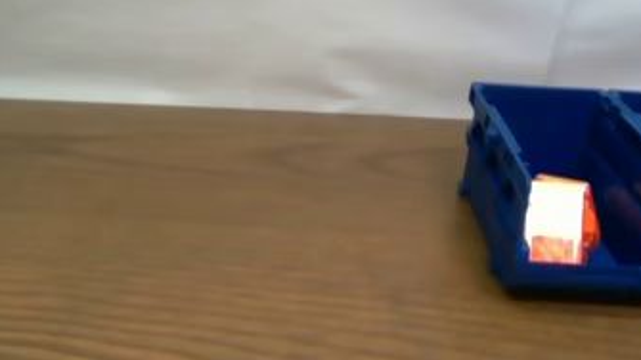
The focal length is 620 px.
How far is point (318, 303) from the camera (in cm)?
37.6
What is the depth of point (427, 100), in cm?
59.3
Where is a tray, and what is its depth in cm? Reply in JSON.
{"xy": [494, 186], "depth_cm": 39.7}
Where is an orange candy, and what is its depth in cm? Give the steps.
Position in the image: (555, 217)
Edge pixels: (559, 262), (566, 178)
Span in the image = sqrt((566 - 559)^2 + (262 - 178)^2) = 84 px
True span ≈ 5.3 cm
Depth = focal length * true span / span in the image = 620 * 5.3 / 84 = 39.1 cm
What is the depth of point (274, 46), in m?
0.58
